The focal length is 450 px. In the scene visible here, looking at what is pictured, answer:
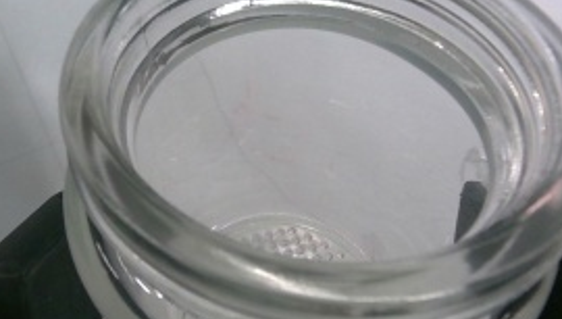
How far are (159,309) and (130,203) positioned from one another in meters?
0.018

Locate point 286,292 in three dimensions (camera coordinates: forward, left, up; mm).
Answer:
(62, -1, -19)

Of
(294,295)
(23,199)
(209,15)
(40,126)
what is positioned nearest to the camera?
(294,295)

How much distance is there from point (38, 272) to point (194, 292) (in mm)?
23

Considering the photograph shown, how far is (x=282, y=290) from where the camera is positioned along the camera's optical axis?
6.3 cm

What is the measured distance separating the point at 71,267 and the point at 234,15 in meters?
0.101

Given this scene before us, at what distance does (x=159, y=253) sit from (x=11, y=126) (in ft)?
0.759

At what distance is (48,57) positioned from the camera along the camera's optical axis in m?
0.289

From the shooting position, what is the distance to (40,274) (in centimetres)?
6.4

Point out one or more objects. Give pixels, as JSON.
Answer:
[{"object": "clear glass jar", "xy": [329, 188]}]

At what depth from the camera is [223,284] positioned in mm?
63

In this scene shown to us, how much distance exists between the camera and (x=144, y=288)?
0.228 feet

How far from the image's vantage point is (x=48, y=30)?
1.013ft

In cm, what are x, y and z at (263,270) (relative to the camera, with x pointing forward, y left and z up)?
(6.4, 0.3, -1.6)

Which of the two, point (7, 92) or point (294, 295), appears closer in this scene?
point (294, 295)

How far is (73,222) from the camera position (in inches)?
2.88

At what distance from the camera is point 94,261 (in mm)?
72

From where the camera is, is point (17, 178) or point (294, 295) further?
point (17, 178)
